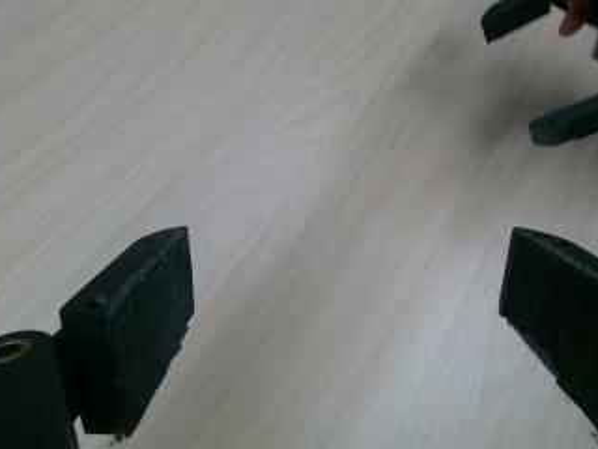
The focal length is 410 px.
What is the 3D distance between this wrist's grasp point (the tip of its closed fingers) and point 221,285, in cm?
12.6

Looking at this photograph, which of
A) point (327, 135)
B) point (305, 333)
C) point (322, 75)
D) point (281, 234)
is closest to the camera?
point (305, 333)

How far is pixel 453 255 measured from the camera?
24.8cm

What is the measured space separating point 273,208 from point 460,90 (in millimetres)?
178

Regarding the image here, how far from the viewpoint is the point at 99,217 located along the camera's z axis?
0.755ft

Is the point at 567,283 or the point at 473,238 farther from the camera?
the point at 473,238

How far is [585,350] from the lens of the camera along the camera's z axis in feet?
0.234

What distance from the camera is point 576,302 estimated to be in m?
0.073

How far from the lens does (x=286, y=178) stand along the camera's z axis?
25.6cm

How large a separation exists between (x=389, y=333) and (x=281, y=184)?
110mm

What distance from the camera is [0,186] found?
231 mm

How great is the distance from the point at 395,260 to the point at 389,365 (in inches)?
2.38

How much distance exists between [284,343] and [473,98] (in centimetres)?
23.1

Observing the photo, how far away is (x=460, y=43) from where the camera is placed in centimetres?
32.8

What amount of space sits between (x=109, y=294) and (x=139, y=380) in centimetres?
1.7

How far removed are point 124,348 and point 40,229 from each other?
19.3cm

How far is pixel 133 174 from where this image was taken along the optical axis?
24.4 cm

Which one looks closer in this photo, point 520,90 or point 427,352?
point 427,352

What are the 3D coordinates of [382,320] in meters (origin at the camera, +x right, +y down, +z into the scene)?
(0.047, 0.054, 0.226)

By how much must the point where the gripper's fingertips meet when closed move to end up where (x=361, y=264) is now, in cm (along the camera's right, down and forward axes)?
(2.4, 1.6, 12.5)

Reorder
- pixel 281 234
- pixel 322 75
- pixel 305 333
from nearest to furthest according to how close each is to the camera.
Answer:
pixel 305 333 < pixel 281 234 < pixel 322 75

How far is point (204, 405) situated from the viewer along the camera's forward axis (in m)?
0.198

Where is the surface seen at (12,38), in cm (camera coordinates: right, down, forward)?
(-19.0, -12.3, 27.3)

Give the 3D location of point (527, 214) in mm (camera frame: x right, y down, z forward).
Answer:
(155, -7, 268)

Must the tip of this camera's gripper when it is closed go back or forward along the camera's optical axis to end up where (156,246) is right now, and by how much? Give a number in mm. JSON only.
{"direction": "back", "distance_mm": 28}

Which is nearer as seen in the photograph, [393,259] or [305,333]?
[305,333]

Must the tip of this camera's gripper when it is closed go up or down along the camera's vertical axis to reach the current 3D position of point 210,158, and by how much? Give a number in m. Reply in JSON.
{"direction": "up", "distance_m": 0.049}
